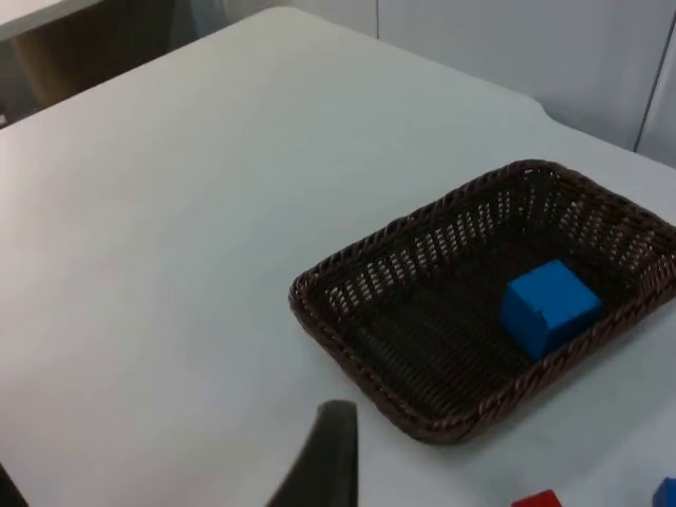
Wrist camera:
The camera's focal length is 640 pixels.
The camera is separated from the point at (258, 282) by 610 millimetres.
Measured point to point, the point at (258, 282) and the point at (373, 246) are 130 millimetres apart.
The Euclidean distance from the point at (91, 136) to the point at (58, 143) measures 39 millimetres.
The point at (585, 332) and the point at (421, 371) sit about 126 millimetres from each other.
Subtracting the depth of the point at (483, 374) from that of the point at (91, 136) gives 298 millimetres.
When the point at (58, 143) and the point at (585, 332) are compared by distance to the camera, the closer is the point at (585, 332).
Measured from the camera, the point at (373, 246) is 540 millimetres away.
